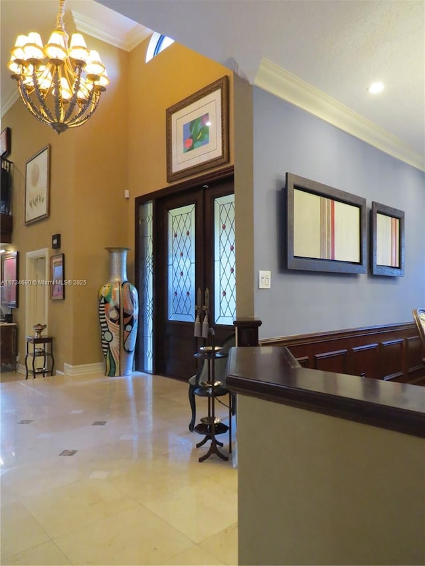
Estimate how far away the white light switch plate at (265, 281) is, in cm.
242.8
